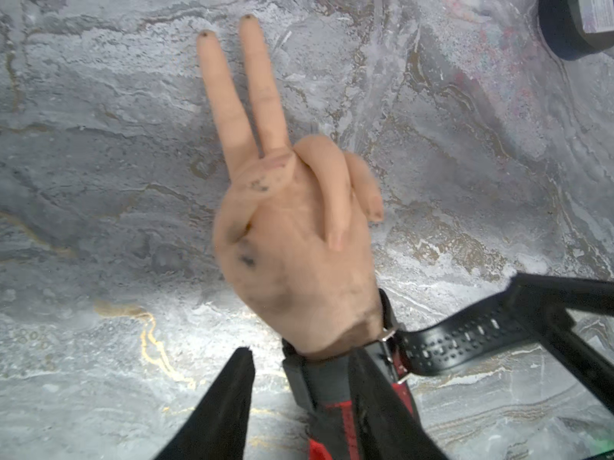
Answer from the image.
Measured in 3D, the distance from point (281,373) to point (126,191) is 5.7 inches.
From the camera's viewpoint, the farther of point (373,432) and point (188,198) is point (188,198).
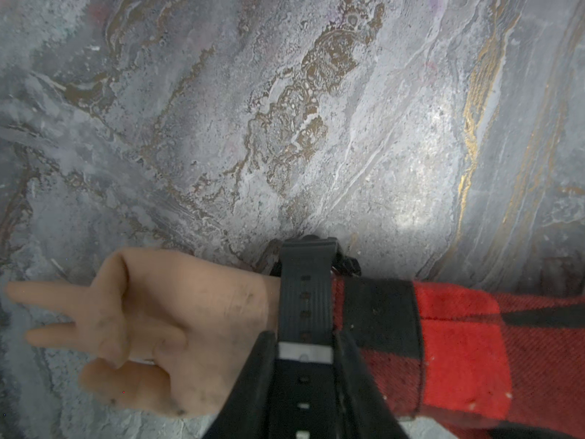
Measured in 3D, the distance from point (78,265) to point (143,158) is 3.2 inches.
